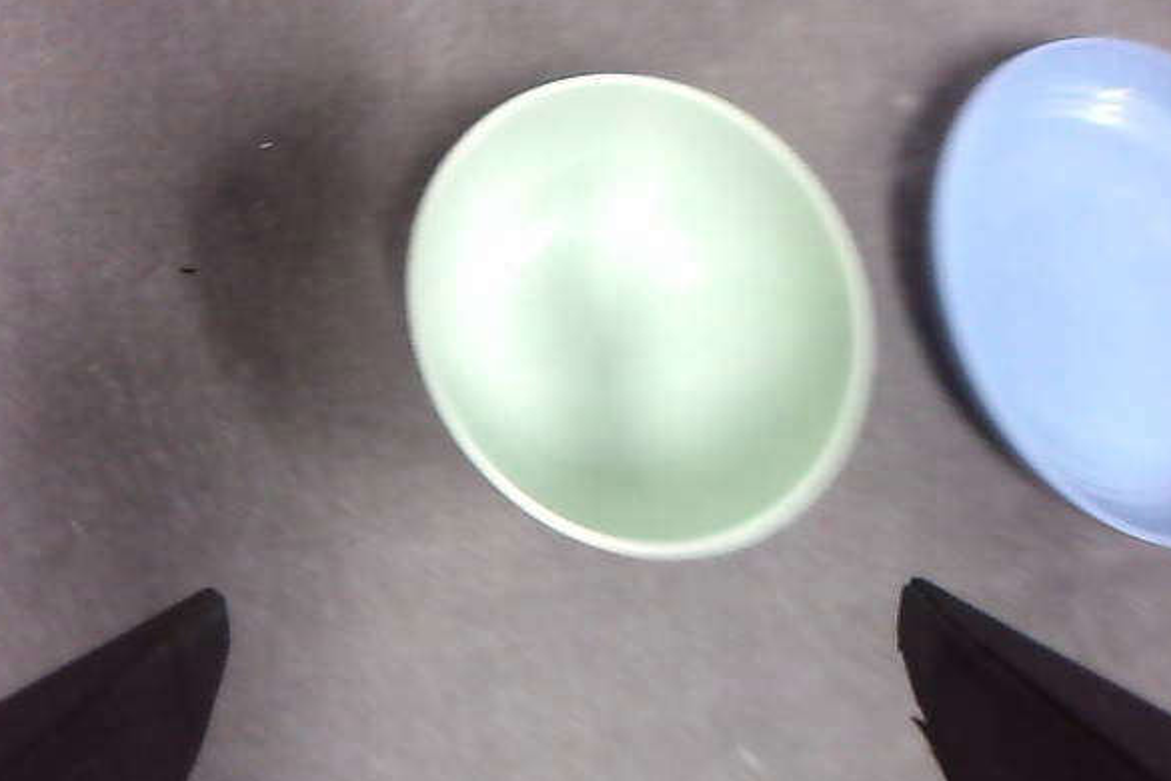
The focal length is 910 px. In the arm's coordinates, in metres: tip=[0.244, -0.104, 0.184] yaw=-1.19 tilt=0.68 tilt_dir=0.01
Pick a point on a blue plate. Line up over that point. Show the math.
Blue plate: at (1091, 271)
Spot straight below the gripper: (422, 630)
Offset right in the image ≈ 0.257 m
Offset up in the image ≈ 0.137 m
Image right, in the arm's axes = (cos(yaw), sin(yaw)) = (cos(-1.19), sin(-1.19)) = (0.372, -0.928)
Image up, in the arm's axes = (-sin(yaw), cos(yaw)) = (0.928, 0.372)
Move = offset right × image right + offset up × image up = 0.257 × (0.372, -0.928) + 0.137 × (0.928, 0.372) = (0.223, -0.188) m
New position = tip + move = (0.244, -0.104) + (0.223, -0.188) = (0.467, -0.292) m
Distance to move = √(0.223² + (-0.188)²) = 0.292 m
Lined up already (within 0.02 m)? 0.292 ≥ 0.02, so no
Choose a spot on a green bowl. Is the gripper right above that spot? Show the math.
Green bowl: at (637, 313)
Spot straight below the gripper: (422, 630)
Offset right in the image ≈ 0.069 m
Offset up in the image ≈ 0.105 m
Image right, in the arm's axes = (cos(yaw), sin(yaw)) = (cos(-1.19), sin(-1.19)) = (0.372, -0.928)
Image up, in the arm's axes = (-sin(yaw), cos(yaw)) = (0.928, 0.372)
Move = offset right × image right + offset up × image up = 0.069 × (0.372, -0.928) + 0.105 × (0.928, 0.372) = (0.123, -0.025) m
New position = tip + move = (0.244, -0.104) + (0.123, -0.025) = (0.367, -0.129) m
Distance to move = √(0.123² + (-0.025)²) = 0.126 m
Lined up (within 0.02 m)? 0.126 ≥ 0.02, so no
